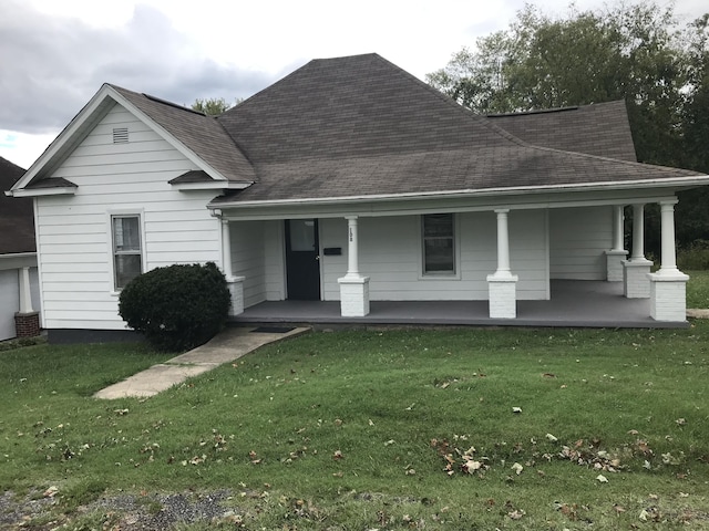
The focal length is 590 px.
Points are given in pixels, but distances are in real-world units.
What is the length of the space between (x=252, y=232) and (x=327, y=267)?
185 centimetres

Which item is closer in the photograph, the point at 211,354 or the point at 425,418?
the point at 425,418

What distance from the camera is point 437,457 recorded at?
16.5 ft

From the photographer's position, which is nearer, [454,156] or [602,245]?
[454,156]

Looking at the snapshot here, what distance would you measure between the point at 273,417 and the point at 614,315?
7021mm

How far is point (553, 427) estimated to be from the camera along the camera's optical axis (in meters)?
5.35

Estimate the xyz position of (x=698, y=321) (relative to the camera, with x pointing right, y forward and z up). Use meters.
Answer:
(6.17, 10.61, -1.00)

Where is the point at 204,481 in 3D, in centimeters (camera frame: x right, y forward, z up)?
(-122, 482, -176)

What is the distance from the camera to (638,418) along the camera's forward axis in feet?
17.8

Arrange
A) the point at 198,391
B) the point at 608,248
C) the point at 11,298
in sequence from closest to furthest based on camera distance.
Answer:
the point at 198,391, the point at 608,248, the point at 11,298

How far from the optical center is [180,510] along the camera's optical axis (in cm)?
439

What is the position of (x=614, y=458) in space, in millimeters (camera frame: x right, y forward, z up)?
(2137, 4867, -1590)

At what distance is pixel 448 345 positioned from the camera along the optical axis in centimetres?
944

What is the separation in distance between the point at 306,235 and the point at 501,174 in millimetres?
4794

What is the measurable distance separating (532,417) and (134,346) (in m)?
8.68

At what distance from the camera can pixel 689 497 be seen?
421 cm

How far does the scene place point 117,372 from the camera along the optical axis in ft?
30.2

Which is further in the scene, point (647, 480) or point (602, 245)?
point (602, 245)

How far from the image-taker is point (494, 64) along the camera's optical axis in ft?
134

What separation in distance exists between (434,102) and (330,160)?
282 centimetres

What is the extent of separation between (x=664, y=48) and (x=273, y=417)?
3200cm

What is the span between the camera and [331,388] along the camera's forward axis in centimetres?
680

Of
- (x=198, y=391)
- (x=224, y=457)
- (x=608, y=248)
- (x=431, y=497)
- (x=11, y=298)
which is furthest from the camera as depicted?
(x=11, y=298)
